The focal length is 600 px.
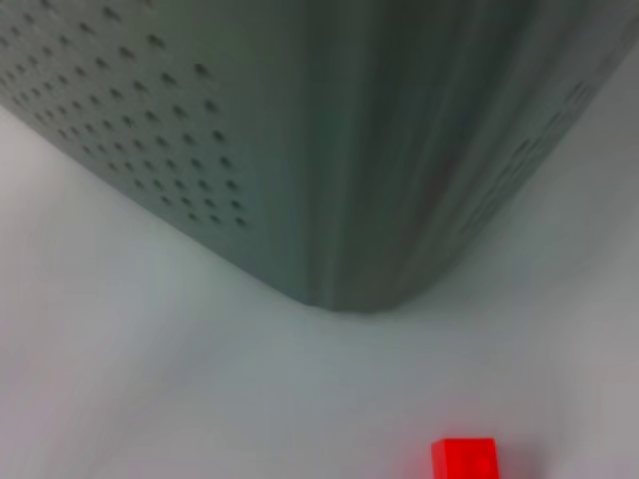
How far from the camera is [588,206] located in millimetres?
239

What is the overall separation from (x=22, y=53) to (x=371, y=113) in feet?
0.360

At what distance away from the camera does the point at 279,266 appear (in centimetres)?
18.2

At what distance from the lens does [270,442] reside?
200mm

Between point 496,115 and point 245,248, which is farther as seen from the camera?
point 245,248

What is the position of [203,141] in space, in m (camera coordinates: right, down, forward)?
(-0.027, -0.022, 0.132)

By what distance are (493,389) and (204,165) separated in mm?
129

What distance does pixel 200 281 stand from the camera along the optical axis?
0.727ft

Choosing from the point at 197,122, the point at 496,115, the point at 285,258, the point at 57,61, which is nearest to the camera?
the point at 496,115

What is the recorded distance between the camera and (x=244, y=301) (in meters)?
0.219

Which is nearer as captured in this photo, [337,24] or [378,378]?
[337,24]

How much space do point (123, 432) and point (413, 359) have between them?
0.100 metres

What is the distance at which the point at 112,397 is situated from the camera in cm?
20.5

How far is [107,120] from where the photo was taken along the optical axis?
0.521ft

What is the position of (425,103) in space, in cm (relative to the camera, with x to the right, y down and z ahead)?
(1.5, -2.1, 9.3)

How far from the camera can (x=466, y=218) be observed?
0.524 feet
